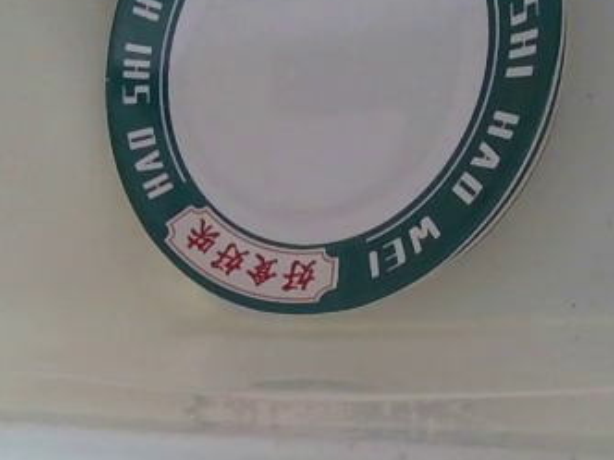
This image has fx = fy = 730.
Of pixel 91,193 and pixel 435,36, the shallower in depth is pixel 435,36.
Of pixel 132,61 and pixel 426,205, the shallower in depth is pixel 426,205.
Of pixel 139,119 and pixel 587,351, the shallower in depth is pixel 587,351.
